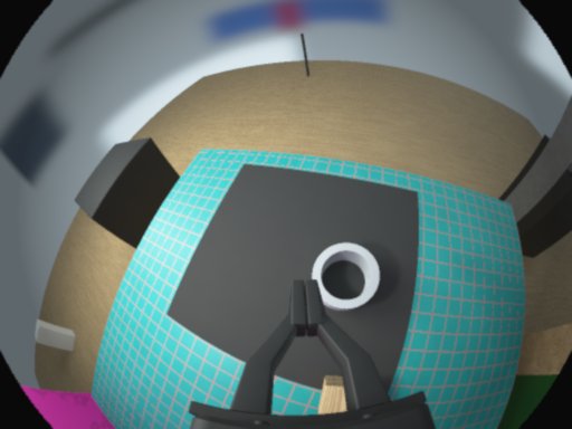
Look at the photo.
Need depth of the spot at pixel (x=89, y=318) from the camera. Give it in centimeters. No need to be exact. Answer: That's 112cm.
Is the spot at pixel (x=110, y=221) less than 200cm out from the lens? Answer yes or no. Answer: Yes.
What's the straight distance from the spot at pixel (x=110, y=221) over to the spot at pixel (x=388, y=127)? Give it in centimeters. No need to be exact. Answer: About 239cm.
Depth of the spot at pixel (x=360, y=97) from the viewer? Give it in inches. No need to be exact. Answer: Looks like 84in.
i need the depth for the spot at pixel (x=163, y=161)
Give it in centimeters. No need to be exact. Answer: Close to 98cm.
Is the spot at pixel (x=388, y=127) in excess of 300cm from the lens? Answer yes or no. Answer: No.
